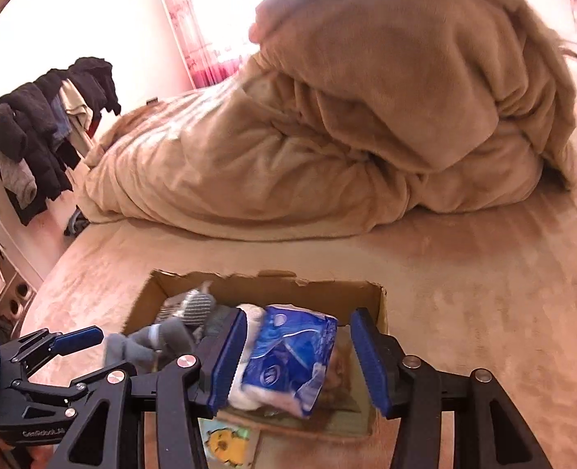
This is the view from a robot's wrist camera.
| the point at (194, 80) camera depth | 2.415 m |
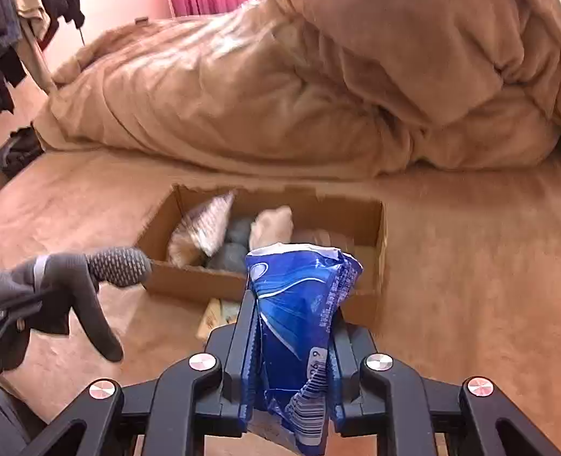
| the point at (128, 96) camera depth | 0.574 m |
